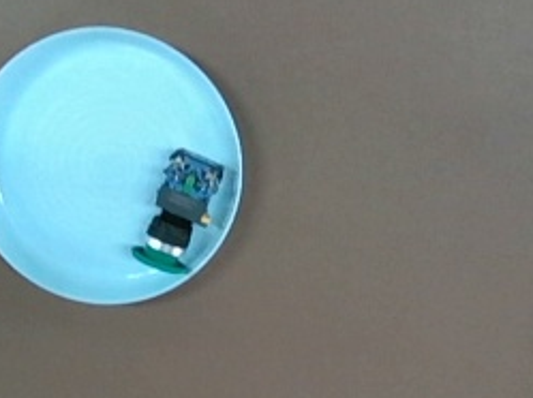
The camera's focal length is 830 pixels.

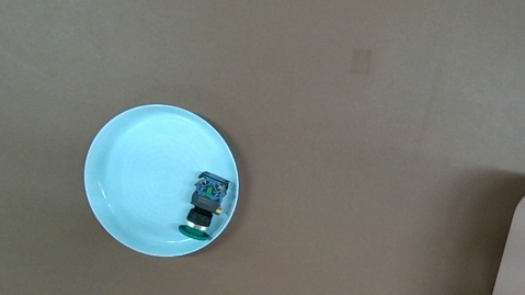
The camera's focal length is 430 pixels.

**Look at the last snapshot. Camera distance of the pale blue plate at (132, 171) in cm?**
51.7 centimetres.

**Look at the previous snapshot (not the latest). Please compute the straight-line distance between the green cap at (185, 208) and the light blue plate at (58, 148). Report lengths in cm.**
9.9 centimetres.

